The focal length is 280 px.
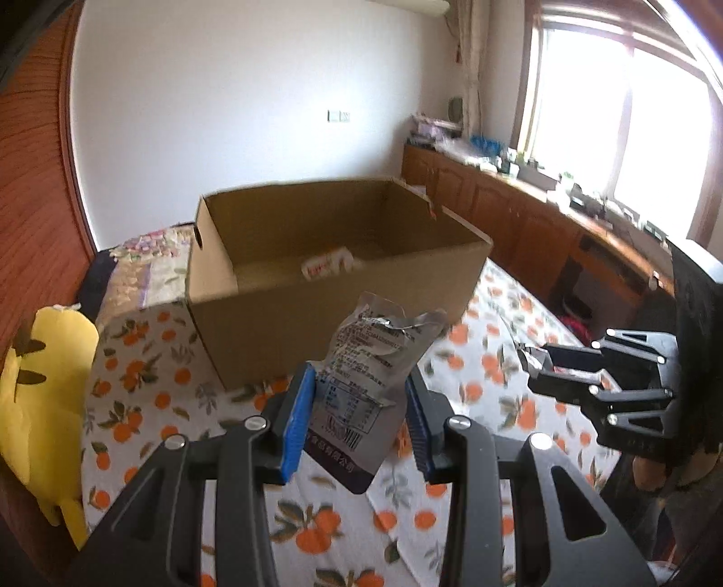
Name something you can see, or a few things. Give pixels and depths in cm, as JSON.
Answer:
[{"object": "silver snack bag", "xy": [362, 361], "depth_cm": 11.4}, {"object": "open box", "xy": [316, 289], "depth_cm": 20.6}, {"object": "bed", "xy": [149, 361], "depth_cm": 25.1}]

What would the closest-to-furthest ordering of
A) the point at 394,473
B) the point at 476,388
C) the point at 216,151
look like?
the point at 394,473 < the point at 476,388 < the point at 216,151

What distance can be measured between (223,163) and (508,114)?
2012 millimetres

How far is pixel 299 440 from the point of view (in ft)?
0.269

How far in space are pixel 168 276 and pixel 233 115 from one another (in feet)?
4.201

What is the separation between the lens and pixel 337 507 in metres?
0.175

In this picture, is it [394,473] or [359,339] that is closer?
[359,339]

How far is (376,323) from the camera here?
124 mm

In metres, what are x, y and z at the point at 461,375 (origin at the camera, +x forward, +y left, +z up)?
(0.291, -0.115, -0.086)

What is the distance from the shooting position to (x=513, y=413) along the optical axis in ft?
0.827

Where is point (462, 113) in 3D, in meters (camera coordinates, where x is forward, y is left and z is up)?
(1.657, -0.786, 1.418)

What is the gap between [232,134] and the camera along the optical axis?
1.446 meters

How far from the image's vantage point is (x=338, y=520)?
0.545ft

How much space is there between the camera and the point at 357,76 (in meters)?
1.505

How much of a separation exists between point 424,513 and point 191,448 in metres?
0.201

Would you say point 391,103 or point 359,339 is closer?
point 359,339

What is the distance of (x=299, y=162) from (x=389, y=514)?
2.037 metres

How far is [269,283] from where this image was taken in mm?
382
